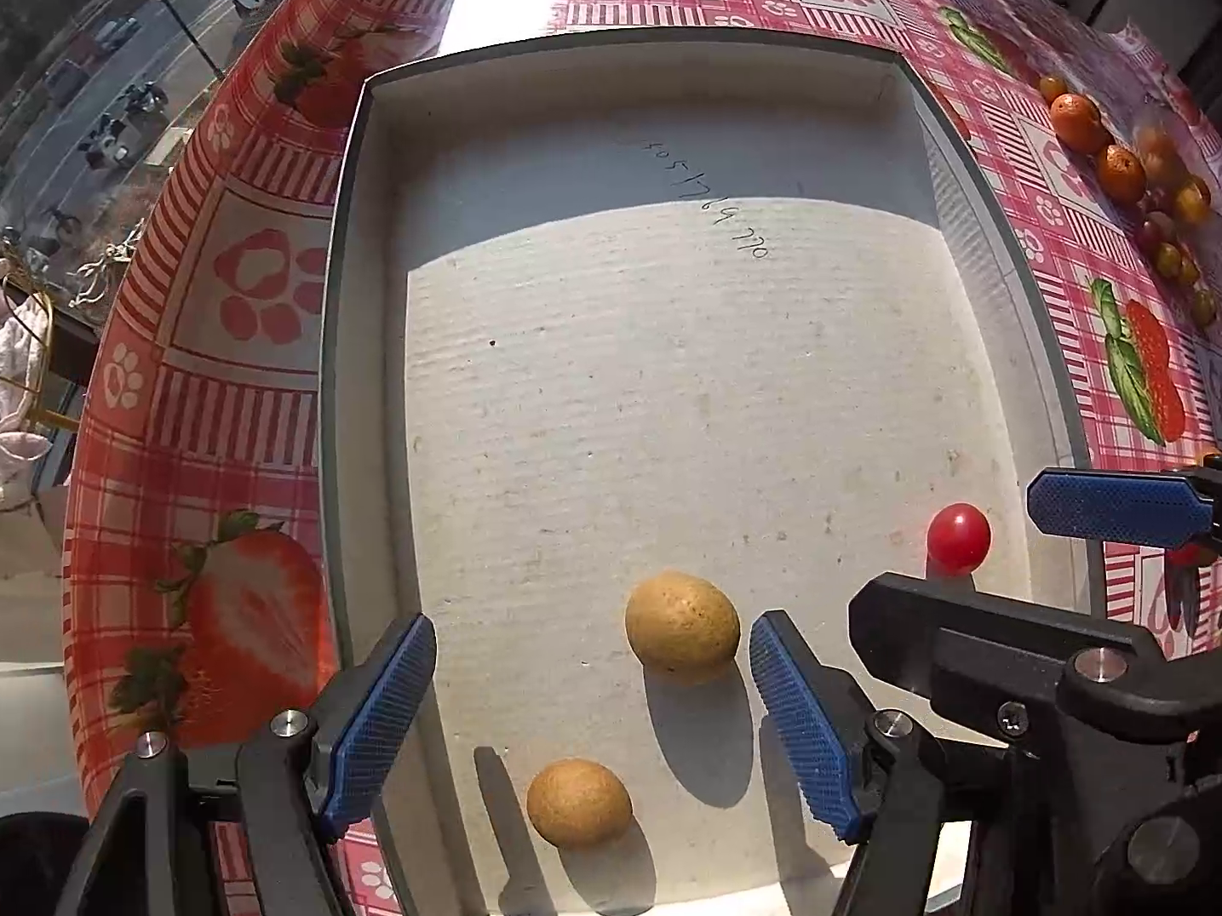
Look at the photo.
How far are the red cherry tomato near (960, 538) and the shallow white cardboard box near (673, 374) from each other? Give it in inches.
3.6

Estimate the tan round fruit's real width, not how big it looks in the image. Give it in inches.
1.1

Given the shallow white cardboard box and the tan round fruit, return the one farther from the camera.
shallow white cardboard box

